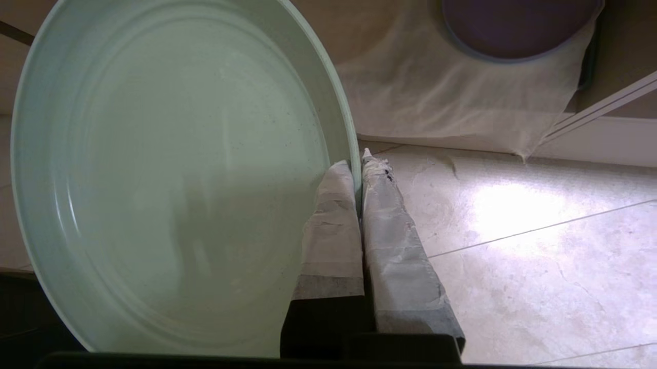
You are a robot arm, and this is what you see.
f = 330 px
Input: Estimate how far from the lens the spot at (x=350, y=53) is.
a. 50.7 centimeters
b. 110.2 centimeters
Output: a.
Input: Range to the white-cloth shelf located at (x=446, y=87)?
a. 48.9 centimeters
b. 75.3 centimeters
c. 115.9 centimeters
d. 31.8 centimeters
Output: a.
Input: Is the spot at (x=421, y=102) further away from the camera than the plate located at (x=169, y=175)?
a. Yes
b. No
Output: a.
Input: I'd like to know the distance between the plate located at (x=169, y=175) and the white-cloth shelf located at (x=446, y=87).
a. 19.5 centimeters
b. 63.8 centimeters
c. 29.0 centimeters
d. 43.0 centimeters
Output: d.
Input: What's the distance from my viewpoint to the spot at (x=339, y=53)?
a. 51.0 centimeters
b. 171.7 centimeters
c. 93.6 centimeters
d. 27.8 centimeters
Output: a.
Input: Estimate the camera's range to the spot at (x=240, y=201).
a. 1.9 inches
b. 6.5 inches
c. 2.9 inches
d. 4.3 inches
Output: b.
